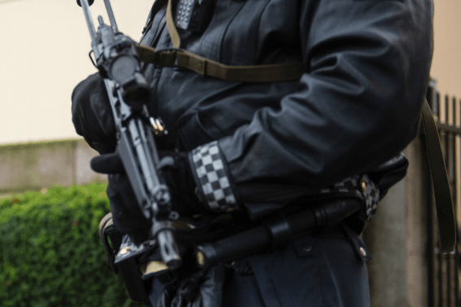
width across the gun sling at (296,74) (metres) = 0.03
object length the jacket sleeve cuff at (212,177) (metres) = 0.13
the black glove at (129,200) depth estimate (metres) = 1.70
